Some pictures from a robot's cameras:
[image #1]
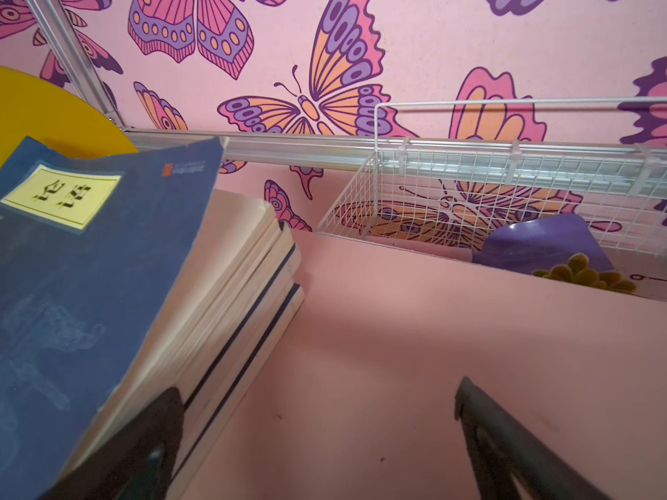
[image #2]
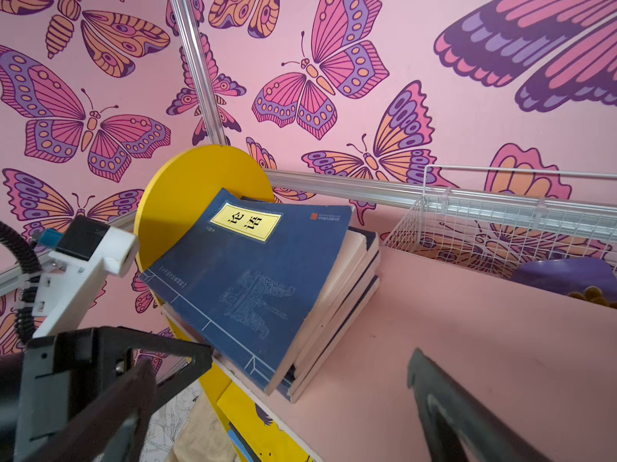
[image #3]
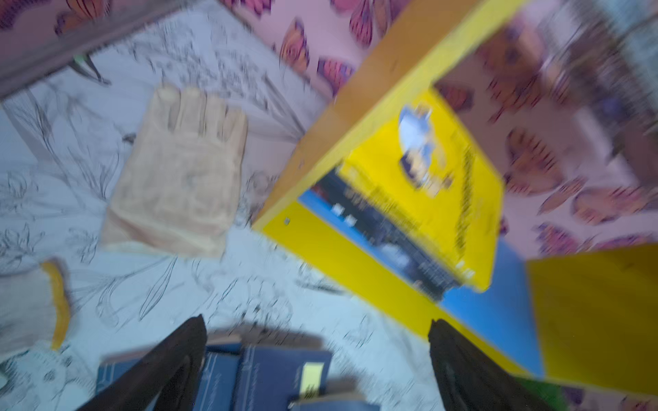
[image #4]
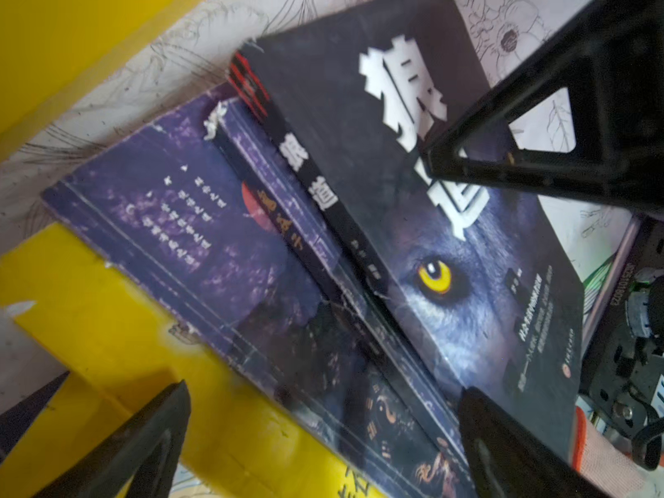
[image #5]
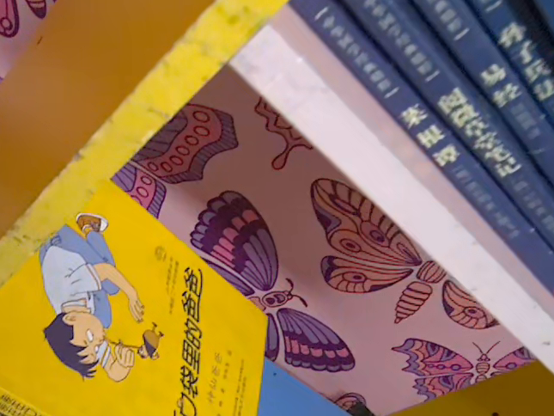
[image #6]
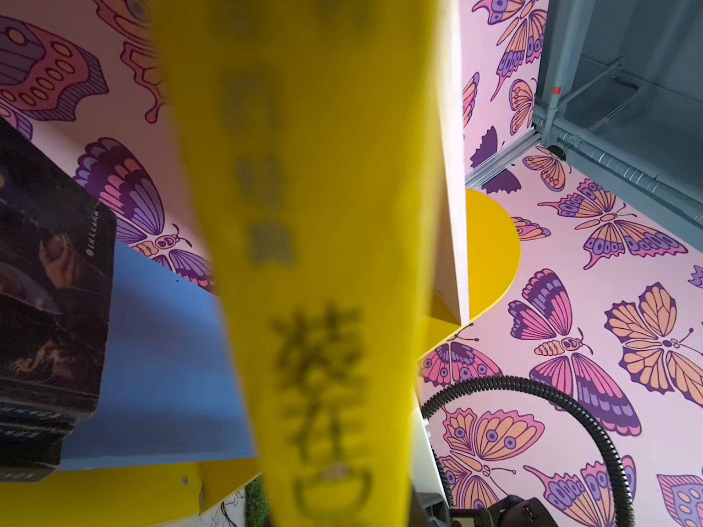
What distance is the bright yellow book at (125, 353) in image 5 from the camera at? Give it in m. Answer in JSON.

{"value_m": 0.309}

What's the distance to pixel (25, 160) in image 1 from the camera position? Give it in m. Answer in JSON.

{"value_m": 0.168}

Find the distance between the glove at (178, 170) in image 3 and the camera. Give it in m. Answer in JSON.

{"value_m": 0.311}

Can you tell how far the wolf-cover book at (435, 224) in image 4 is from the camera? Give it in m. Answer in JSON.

{"value_m": 0.133}

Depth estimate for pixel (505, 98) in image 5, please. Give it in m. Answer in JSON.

{"value_m": 0.179}

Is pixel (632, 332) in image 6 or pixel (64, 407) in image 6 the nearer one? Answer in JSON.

{"value": "pixel (64, 407) in image 6"}

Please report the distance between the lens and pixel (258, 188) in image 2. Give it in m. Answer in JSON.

{"value_m": 0.356}

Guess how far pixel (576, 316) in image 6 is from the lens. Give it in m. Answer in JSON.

{"value_m": 0.663}

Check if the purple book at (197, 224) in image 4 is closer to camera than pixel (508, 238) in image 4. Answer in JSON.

{"value": true}

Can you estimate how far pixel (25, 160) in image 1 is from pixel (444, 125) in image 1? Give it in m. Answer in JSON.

{"value_m": 0.353}

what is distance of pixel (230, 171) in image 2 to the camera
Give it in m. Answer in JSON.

{"value_m": 0.313}

